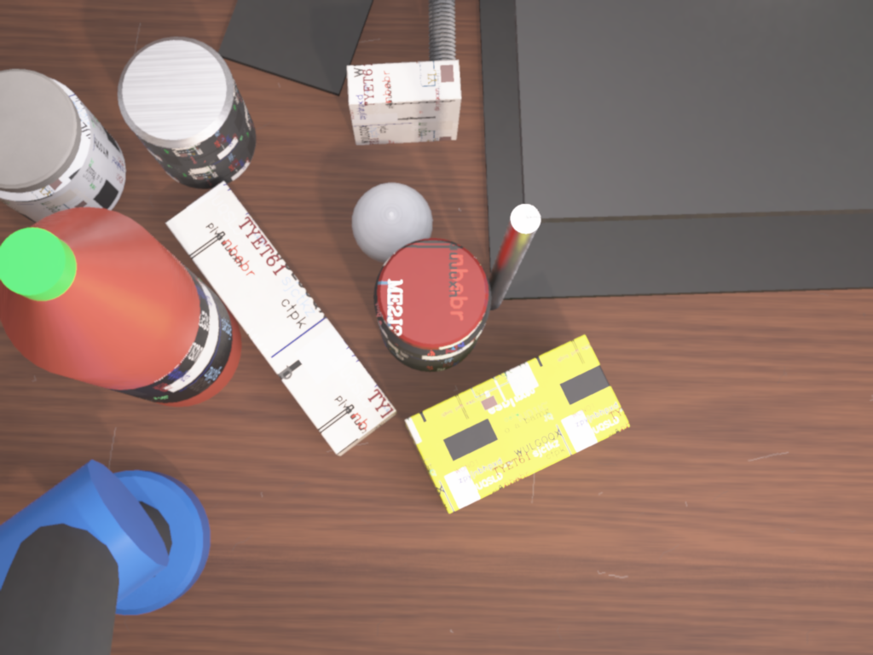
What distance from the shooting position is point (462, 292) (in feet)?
2.203

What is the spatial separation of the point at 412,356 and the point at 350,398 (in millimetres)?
68

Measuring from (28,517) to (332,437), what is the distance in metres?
0.219

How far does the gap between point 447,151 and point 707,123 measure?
0.291 m

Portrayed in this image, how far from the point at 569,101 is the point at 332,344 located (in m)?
0.275

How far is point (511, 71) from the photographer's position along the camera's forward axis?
0.817 meters

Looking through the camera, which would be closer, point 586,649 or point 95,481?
point 95,481

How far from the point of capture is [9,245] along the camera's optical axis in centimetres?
48.8

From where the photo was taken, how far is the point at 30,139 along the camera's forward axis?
0.697m

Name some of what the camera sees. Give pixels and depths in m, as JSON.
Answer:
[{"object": "can", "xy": [187, 112], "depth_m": 0.705}]

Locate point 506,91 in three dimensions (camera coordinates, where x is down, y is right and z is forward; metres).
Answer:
(-0.173, 0.052, 0.815)

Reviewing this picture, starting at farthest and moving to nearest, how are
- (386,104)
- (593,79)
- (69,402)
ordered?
(69,402)
(386,104)
(593,79)

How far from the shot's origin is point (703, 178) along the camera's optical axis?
555 mm

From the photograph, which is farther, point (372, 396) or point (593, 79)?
point (372, 396)

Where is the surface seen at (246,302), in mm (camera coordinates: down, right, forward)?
(-17, -130, 764)

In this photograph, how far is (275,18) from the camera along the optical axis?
2.701 feet

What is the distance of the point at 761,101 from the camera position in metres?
0.561

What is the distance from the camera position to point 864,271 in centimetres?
80.2
